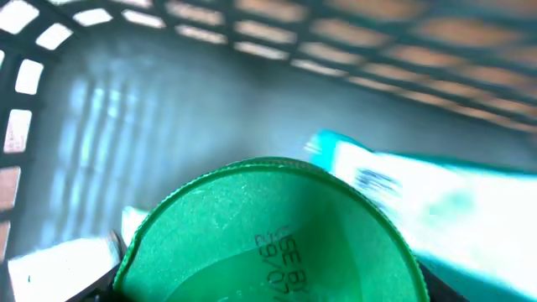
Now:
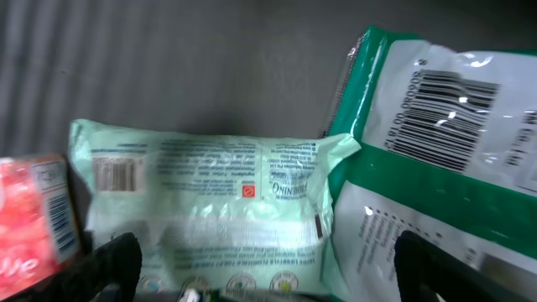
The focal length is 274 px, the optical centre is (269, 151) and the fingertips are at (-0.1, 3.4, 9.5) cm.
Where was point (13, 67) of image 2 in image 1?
[84, 174]
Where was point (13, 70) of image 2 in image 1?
[84, 176]
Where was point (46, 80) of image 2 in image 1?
[105, 181]
